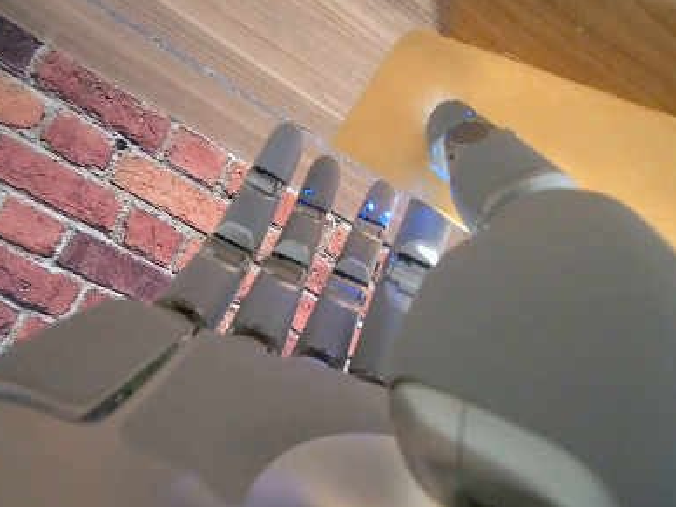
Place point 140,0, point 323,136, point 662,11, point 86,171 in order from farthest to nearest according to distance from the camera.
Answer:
point 86,171 > point 323,136 > point 140,0 > point 662,11

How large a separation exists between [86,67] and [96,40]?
0.17 metres

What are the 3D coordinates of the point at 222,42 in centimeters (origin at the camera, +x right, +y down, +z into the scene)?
(-9.6, -16.1, 32.8)

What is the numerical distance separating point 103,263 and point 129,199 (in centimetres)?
10.2

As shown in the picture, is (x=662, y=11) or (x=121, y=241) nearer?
(x=662, y=11)

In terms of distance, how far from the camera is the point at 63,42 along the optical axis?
0.54 m

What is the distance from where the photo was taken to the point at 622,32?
6.16 inches

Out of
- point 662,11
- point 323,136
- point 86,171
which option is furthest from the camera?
point 86,171

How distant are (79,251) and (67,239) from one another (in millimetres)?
24

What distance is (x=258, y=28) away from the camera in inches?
11.12

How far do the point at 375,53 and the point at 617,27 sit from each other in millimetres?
129

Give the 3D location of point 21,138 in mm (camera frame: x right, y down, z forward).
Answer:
(-467, -156, 586)

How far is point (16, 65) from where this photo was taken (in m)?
0.58

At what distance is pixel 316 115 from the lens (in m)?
0.37

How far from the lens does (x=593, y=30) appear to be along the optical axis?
162mm

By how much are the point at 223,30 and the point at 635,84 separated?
0.27 m

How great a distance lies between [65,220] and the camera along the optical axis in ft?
1.98

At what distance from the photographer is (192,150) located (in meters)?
0.64

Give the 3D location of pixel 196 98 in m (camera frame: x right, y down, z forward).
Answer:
(-0.176, -0.177, 0.490)

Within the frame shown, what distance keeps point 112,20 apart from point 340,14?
0.29m

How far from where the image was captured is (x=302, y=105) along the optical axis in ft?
1.19

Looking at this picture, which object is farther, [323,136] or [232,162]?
[232,162]

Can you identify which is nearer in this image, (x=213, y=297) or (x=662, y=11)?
(x=213, y=297)
